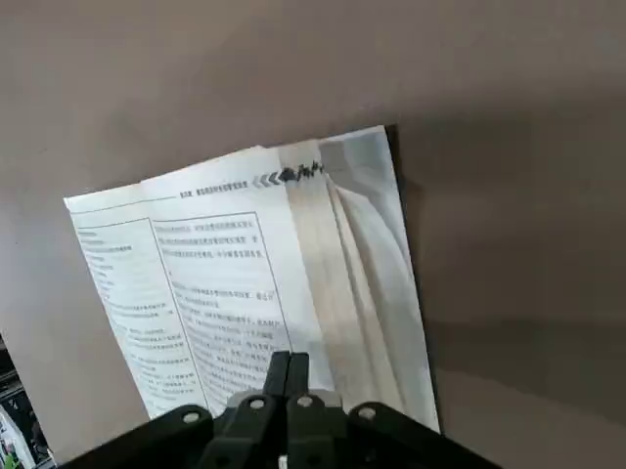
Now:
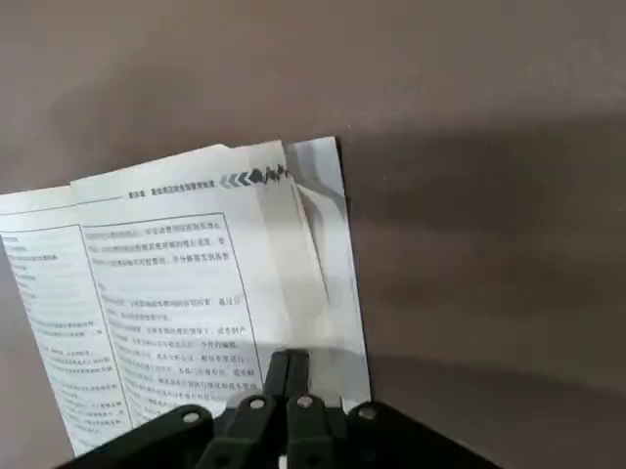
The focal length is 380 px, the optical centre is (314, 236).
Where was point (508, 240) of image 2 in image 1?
[546, 208]
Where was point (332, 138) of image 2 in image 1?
[380, 126]
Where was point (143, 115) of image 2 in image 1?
[202, 116]
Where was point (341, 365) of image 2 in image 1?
[397, 327]
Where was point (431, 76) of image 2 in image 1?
[473, 69]
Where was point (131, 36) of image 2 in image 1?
[189, 46]
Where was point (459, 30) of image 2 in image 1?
[497, 27]
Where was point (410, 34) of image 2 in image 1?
[452, 33]
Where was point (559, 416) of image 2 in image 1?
[598, 359]
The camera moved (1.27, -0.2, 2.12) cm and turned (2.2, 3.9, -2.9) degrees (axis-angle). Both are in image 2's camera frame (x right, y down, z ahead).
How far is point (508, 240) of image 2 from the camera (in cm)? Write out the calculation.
Same point in image 1: (546, 208)
Lens distortion: small
With the camera's turn undone = (546, 208) rotated by (-2.2, -3.9, 2.9) degrees = (512, 234)
Parallax in y = 234 − 240 = -6 px, too small to triangulate
Depth ≈ 10.8 cm
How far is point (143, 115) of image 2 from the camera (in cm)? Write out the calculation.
Same point in image 1: (202, 116)
Lens distortion: small
With the camera's turn undone = (202, 116) rotated by (-2.2, -3.9, 2.9) degrees = (181, 123)
Parallax in x = 181 − 143 = 38 px
Pixels from centre = 181 − 314 = -133 px
Depth = (focal length × move right − pixels from centre × move ahead) / parallax = (380 × 1.27 − (-133) × 2.12) / 38 = (482.6 − (-281.96)) / 38 = 764.56 / 38 = 20.1 cm
